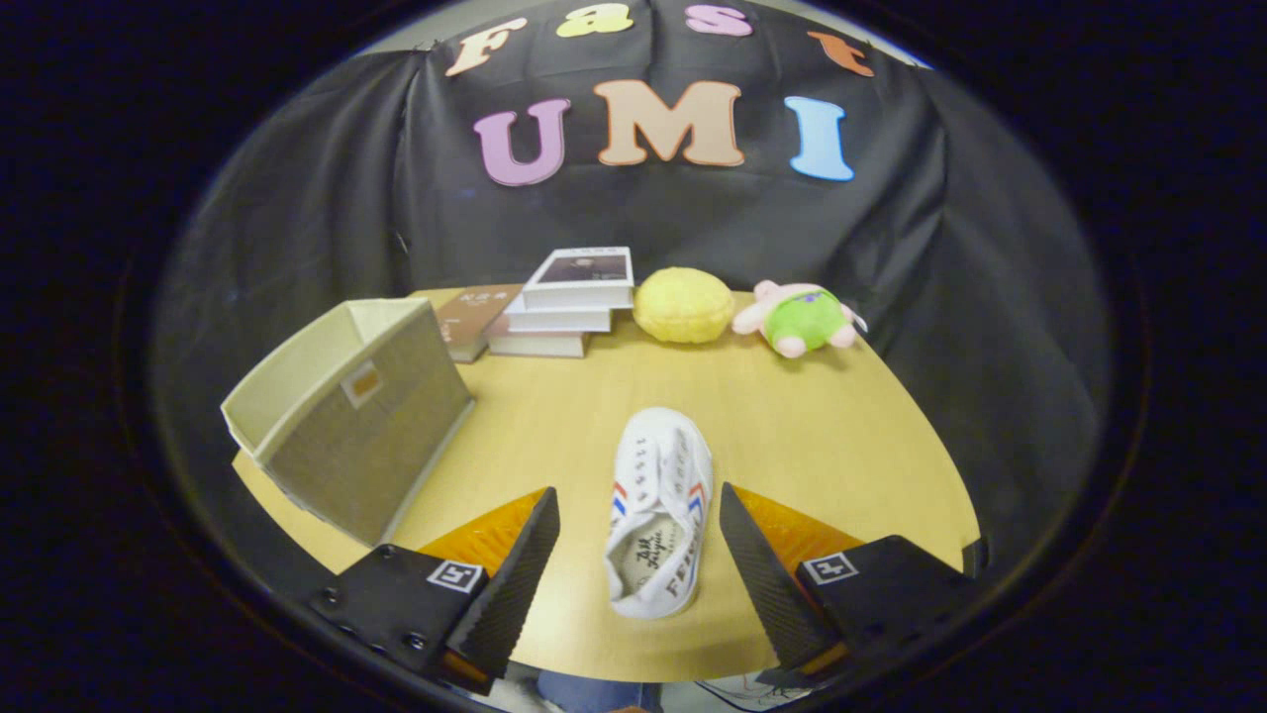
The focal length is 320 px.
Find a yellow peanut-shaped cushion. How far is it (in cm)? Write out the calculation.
Pixel: (684, 300)
Edges: (635, 302), (733, 308)
Span in the image = sqrt((733 - 635)^2 + (308 - 302)^2) = 98 px
Physical span: about 15.6 cm
Distance = focal length * physical span / span in the image = 320 * 15.6 / 98 = 50.9 cm
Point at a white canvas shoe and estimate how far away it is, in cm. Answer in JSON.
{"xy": [661, 496], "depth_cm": 23.0}
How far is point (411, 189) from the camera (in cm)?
70.2
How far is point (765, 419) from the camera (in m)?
0.381
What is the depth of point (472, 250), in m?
0.866
